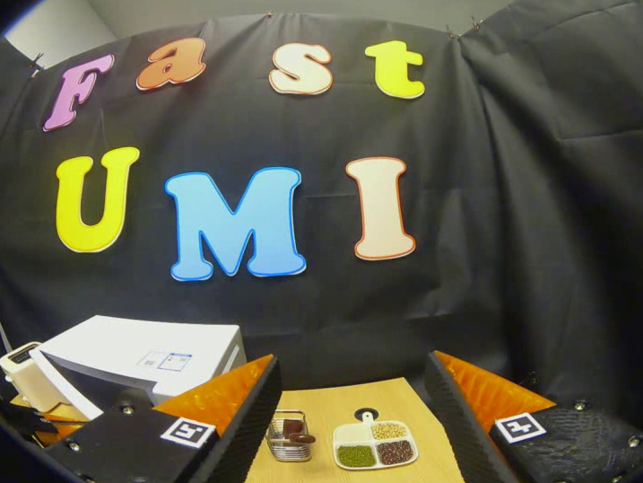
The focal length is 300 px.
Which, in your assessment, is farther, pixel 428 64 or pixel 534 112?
pixel 428 64

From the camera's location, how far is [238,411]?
89 millimetres

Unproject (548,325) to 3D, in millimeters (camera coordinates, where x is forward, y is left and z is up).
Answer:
(508, -545, -238)

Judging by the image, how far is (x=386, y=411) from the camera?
0.500m

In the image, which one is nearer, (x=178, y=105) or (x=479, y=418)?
(x=479, y=418)

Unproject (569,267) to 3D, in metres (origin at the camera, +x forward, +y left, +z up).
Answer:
(0.480, -0.574, -0.071)

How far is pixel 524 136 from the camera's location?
58.0cm

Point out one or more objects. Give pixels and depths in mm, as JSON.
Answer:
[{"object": "plate", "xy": [374, 443], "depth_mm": 387}, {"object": "microwave", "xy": [142, 348], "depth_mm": 404}]

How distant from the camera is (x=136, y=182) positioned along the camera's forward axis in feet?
1.946

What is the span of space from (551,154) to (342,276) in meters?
0.632

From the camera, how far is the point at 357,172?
0.678 meters

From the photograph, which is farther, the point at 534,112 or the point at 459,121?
the point at 459,121

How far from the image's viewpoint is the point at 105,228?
576 millimetres

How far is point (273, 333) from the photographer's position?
25.21 inches

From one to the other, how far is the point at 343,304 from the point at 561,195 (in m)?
0.624

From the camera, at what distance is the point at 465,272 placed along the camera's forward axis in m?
0.682

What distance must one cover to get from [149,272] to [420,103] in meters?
0.891

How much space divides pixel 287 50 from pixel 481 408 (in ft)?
3.017
